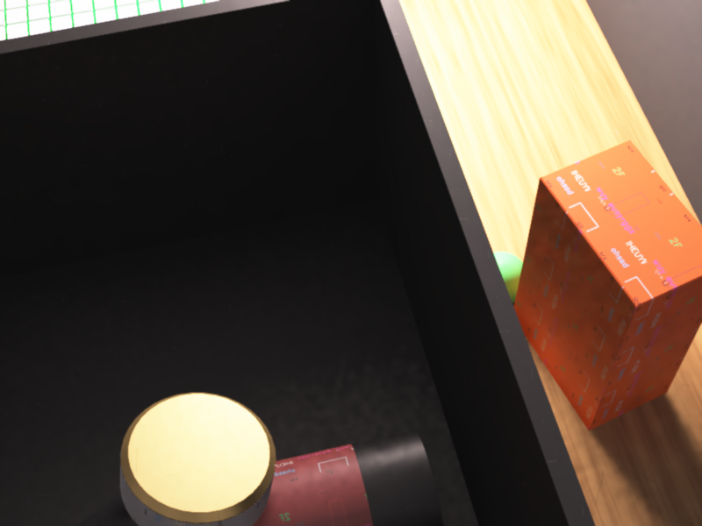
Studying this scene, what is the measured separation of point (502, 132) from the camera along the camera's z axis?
2.791 feet

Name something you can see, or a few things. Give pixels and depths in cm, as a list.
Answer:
- box (610, 282): 58.9 cm

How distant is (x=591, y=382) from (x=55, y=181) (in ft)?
1.24

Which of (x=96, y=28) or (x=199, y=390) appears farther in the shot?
(x=199, y=390)

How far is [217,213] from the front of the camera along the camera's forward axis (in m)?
0.78

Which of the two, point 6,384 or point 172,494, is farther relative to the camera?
point 6,384

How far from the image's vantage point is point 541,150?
84.0 cm

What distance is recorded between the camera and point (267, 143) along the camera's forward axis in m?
0.73

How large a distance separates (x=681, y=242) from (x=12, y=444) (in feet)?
1.48

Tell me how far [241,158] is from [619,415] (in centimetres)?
31.2

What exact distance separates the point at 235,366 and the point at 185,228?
0.12 metres

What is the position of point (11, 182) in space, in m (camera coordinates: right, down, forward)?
(-0.225, -0.053, 0.702)

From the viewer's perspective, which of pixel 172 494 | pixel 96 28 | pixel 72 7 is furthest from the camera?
pixel 72 7

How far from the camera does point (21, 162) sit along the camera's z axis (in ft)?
2.26

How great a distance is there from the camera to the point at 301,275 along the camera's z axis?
2.553 feet

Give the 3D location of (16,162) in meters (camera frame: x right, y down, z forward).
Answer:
(-0.218, -0.065, 0.687)

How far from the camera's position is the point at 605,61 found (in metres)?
0.89

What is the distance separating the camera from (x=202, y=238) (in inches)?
31.44
